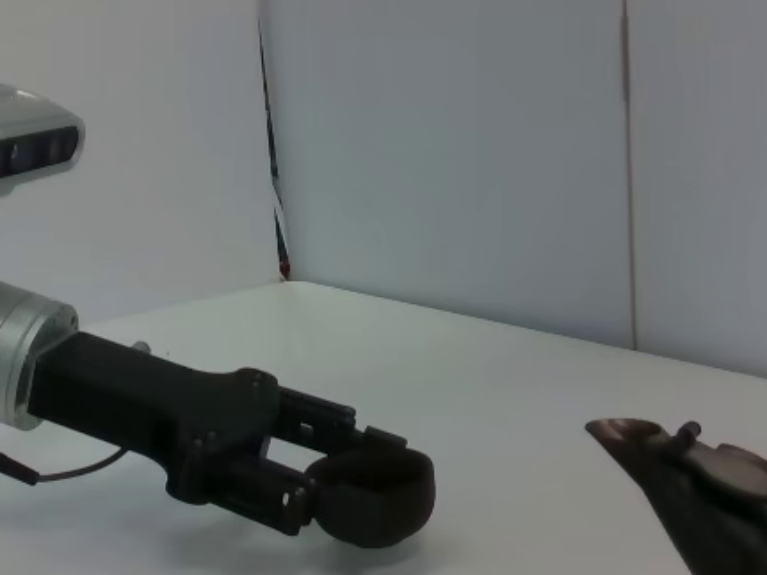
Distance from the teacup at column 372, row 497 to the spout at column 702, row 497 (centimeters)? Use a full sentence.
The 3D distance between the spout and the teacup comes to 13.7 cm.
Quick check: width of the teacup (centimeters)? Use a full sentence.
To fit around the teacup, the fingers should spread 5.3 cm.
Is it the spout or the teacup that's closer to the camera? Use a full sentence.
Of the spout and the teacup, the one in front from the camera's view is the spout.
